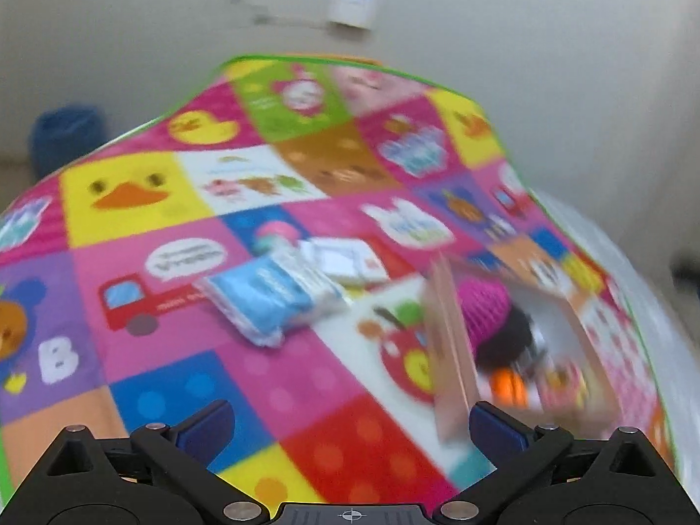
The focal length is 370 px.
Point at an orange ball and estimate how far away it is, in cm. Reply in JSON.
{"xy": [509, 386], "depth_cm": 36.0}
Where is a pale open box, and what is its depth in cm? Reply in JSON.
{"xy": [447, 344], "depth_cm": 32.3}
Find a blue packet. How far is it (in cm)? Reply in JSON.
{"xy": [270, 300], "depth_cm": 30.4}
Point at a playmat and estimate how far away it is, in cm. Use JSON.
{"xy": [300, 379], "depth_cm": 30.5}
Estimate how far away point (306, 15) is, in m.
0.937
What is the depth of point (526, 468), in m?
0.070
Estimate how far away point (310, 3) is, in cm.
90.5
